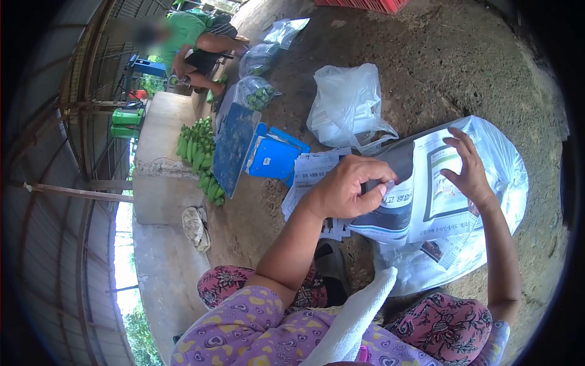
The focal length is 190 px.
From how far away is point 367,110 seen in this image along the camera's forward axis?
1.724ft

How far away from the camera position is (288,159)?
2.372ft

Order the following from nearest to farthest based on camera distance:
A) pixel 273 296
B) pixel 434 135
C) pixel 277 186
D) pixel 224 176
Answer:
pixel 273 296 < pixel 434 135 < pixel 224 176 < pixel 277 186

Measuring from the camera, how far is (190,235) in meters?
1.590

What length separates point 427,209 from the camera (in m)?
0.358

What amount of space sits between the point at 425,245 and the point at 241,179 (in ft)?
3.065

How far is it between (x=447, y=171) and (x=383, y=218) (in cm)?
17.1

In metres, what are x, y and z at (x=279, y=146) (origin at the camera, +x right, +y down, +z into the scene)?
(-0.039, -0.137, 0.667)

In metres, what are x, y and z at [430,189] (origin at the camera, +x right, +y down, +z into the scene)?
(0.320, 0.013, 0.340)

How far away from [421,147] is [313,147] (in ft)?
1.504

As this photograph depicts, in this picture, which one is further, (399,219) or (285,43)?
(285,43)

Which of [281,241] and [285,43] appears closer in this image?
[281,241]

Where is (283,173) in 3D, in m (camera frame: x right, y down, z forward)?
(-0.025, -0.043, 0.751)

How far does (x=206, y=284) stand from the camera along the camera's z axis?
34.3 centimetres

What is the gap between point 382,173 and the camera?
200mm

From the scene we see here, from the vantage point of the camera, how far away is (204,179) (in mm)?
1326

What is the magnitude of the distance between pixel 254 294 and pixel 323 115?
592 millimetres

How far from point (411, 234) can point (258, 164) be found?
529mm

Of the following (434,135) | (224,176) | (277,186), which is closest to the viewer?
(434,135)

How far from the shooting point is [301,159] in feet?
2.424

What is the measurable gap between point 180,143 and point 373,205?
4.627 feet

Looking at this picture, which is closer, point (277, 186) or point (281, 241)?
point (281, 241)

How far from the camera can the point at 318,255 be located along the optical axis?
64.1 cm
